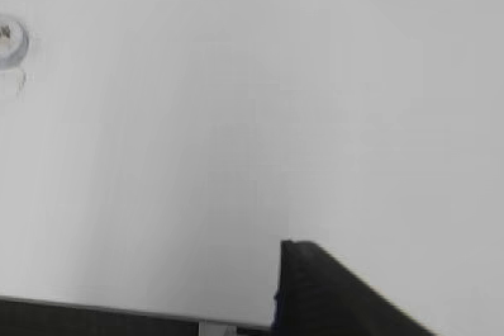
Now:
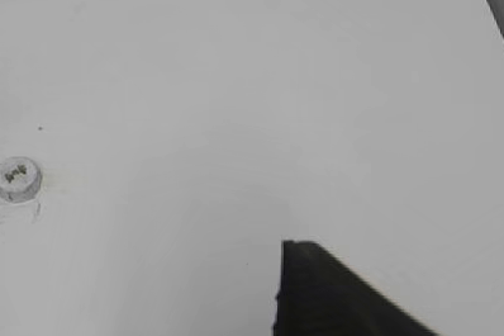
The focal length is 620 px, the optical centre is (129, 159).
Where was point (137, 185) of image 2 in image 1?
[136, 61]
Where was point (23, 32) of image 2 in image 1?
out of view
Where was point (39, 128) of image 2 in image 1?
out of view
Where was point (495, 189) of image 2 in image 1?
out of view
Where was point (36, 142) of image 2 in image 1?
out of view
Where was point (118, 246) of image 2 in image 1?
[110, 130]
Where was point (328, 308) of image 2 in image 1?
on the gripper
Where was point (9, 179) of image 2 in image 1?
out of view
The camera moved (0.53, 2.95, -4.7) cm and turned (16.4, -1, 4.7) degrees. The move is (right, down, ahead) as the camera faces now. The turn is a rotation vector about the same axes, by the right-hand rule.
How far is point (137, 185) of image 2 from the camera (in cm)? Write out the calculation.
Same point in image 1: (136, 61)
Lens distortion: small
With the camera's turn undone = (136, 61) rotated by (-16.4, 1, -4.7) degrees = (146, 239)
Disparity in y = 239 - 185 = 54 px
Pixels from centre = 239 - 159 = 80 px
Depth = (focal length * move down - pixels from centre * move ahead) / disparity = (620 * 2.95 - 80 * (-4.7)) / 54 = (1829 - (-376)) / 54 = 2205 / 54 = 40.8 cm
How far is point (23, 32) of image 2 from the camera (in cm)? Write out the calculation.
Same point in image 1: out of view, so can't triangulate
Depth by eye ~ 50.0 cm
